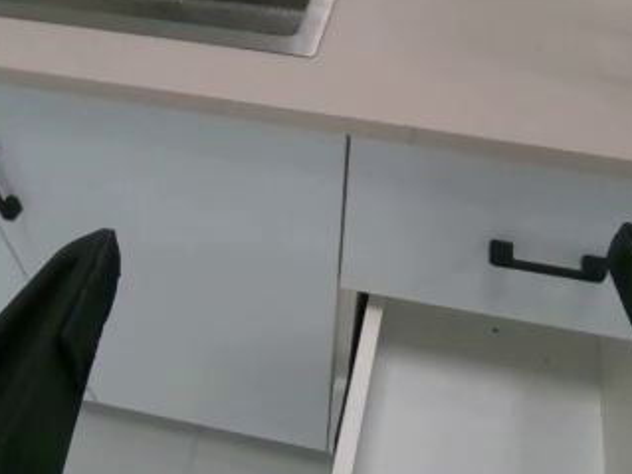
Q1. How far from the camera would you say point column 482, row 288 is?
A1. About 59.2 cm.

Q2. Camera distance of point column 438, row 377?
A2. It's about 75.0 cm away.

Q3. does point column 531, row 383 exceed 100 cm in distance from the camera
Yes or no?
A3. no

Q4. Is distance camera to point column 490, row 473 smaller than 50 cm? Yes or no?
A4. no

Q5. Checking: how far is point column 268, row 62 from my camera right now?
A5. The camera is 52.7 cm from point column 268, row 62.

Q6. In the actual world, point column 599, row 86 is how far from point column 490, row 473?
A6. I get 41.5 cm.

